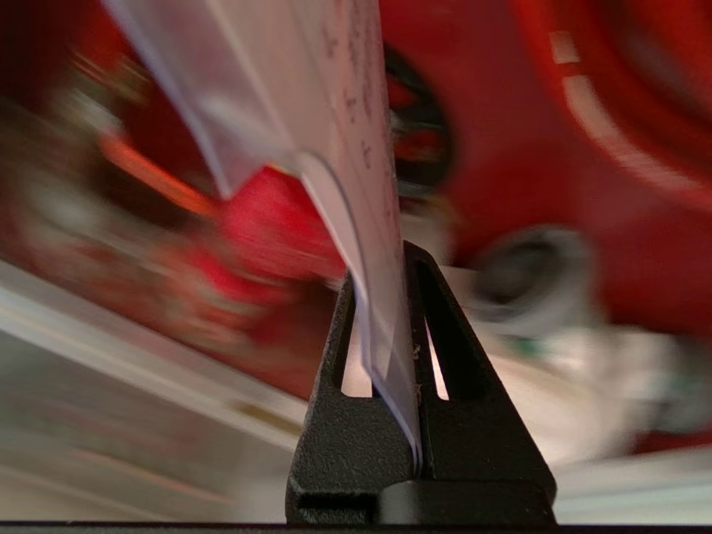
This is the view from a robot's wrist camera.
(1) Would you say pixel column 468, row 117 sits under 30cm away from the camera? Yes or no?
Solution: No.
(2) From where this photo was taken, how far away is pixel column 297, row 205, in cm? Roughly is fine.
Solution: 31cm.
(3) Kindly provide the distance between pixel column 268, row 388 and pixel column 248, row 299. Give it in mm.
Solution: 104mm.
